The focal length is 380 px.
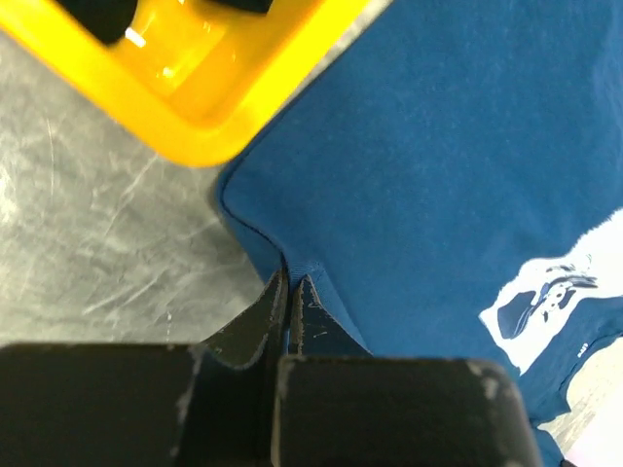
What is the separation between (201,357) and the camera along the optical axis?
0.039 m

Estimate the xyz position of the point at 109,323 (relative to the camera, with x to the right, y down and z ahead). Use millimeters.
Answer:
(-97, 42, 183)

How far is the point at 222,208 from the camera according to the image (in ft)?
0.618

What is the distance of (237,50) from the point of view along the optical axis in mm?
151

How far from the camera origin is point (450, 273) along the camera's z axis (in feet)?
0.959

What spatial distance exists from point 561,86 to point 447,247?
0.142 meters

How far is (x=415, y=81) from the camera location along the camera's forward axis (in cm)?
21.8

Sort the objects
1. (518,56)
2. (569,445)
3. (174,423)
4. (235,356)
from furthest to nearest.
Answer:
(569,445) > (518,56) > (235,356) > (174,423)

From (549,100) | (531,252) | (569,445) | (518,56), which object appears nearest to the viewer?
(518,56)

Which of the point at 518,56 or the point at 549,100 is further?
the point at 549,100

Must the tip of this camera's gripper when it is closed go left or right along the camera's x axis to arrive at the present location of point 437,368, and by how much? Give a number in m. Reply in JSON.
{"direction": "right", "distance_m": 0.017}

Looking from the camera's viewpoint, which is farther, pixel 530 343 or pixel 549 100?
pixel 530 343

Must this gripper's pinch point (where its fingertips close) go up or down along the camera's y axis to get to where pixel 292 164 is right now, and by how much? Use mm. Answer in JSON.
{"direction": "up", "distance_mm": 55}

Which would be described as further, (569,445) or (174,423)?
(569,445)

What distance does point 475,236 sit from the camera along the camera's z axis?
290 mm

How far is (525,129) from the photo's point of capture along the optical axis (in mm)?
274

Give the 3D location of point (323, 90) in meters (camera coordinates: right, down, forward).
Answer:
(0.007, -0.074, 0.195)

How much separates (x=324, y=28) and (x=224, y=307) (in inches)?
5.91

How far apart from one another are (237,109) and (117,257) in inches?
3.98

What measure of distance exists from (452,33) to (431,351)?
237mm

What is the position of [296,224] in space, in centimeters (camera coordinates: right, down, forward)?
(-0.8, -0.7, 21.3)

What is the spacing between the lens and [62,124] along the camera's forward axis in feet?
0.476

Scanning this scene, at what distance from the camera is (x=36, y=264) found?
0.518ft

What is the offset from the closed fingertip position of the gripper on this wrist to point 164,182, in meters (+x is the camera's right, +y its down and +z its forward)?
(-0.060, -0.042, 0.022)

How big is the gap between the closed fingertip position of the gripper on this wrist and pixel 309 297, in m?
0.036

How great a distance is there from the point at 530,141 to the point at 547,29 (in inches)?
2.90

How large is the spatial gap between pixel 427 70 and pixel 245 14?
117mm
